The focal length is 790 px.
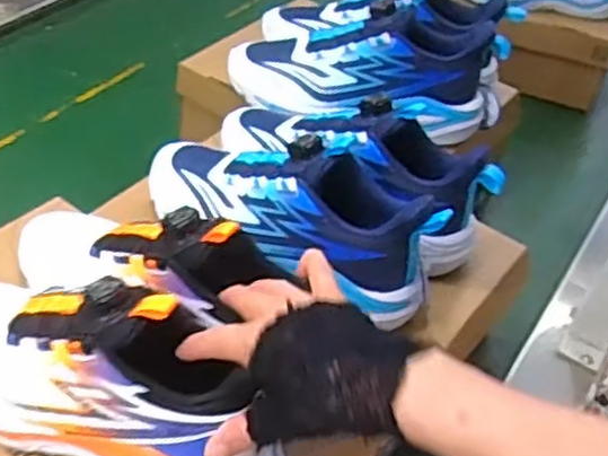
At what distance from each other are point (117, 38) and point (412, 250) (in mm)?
715

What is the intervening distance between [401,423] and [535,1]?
0.900 m

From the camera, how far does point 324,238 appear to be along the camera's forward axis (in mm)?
604

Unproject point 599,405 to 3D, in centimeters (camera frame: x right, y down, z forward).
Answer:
(22.2, 13.4, 62.2)

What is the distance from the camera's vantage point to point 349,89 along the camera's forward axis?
32.02 inches

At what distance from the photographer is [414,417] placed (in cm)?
38.5

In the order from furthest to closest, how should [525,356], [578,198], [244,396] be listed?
[578,198], [525,356], [244,396]

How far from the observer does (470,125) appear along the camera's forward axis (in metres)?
0.838

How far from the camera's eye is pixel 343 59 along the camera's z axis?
0.802m

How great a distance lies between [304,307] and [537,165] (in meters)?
0.747

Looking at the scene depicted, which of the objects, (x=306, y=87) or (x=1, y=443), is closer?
(x=1, y=443)

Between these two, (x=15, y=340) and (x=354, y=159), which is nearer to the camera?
(x=15, y=340)

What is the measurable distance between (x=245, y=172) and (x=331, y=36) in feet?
0.833

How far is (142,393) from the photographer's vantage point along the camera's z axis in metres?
0.449

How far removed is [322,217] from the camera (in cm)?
59.4

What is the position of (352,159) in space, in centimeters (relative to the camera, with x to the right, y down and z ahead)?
(3.8, -5.5, 64.1)

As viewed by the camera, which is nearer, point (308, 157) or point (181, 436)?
point (181, 436)

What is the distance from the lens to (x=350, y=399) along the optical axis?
15.83 inches

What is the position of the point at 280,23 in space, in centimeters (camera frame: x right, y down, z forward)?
(-2.7, -23.0, 89.0)

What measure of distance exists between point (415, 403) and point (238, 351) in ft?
0.345

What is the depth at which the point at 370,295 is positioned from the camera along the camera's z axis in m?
0.610

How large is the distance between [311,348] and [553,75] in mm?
855

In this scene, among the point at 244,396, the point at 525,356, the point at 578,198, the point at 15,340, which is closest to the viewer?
the point at 244,396
